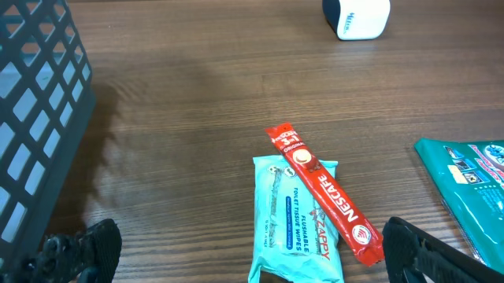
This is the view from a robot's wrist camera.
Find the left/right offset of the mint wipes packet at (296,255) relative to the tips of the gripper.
The horizontal offset in the image from the tool tip to the mint wipes packet at (296,255) is 3.3 cm right.
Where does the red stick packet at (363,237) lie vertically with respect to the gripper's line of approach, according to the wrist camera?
To bring the jaws onto the red stick packet at (363,237) vertically in the wrist view, the gripper should travel 8.2 cm down.
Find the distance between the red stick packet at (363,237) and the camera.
The red stick packet at (363,237) is at a depth of 19.8 cm.
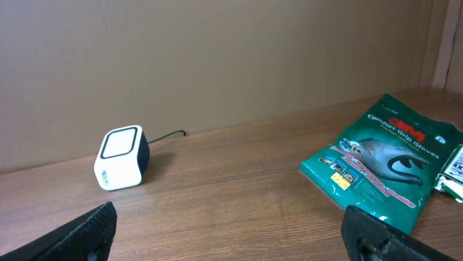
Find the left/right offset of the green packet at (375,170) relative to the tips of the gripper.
The horizontal offset in the image from the tool tip to the green packet at (375,170) is 19.6 cm right.
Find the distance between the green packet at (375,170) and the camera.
The green packet at (375,170) is at a depth of 31.5 cm.
